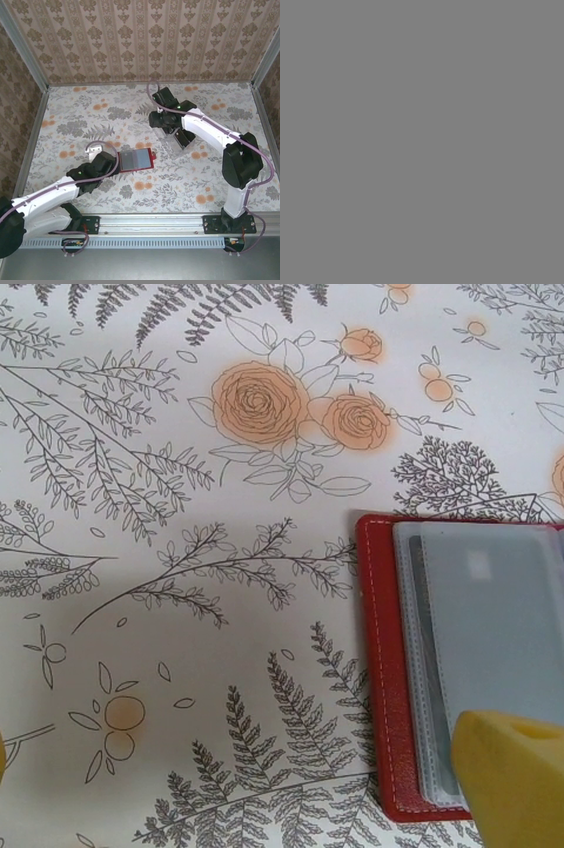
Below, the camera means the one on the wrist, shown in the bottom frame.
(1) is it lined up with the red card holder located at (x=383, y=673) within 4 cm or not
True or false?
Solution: false
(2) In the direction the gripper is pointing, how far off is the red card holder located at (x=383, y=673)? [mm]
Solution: roughly 54 mm
